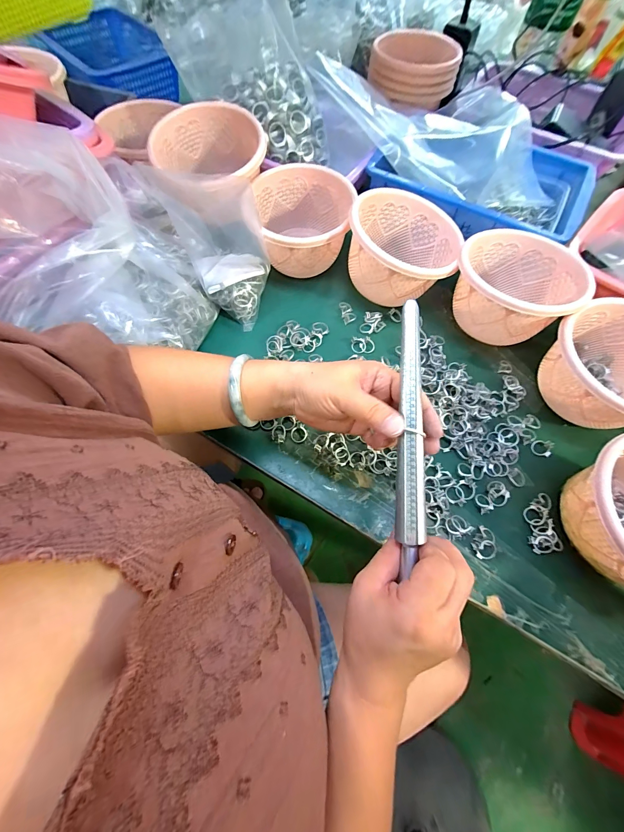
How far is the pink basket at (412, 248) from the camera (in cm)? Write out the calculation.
Opposite edges: (394, 188), (394, 307)
True span ≈ 15.8 cm
Span in the image = 307 - 188 = 119 px
Focal length ≈ 310 px
Distance = focal length * true span / span in the image = 310 * 15.8 / 119 = 41.2 cm
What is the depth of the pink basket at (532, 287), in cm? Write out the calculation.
Opposite edges: (454, 289), (595, 289)
True span ≈ 18.0 cm
Span in the image = 595 - 454 = 141 px
Distance = focal length * true span / span in the image = 310 * 18.0 / 141 = 39.6 cm
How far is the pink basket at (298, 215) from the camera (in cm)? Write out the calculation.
Opposite edges: (303, 164), (303, 278)
True span ≈ 16.2 cm
Span in the image = 278 - 164 = 114 px
Distance = focal length * true span / span in the image = 310 * 16.2 / 114 = 44.1 cm
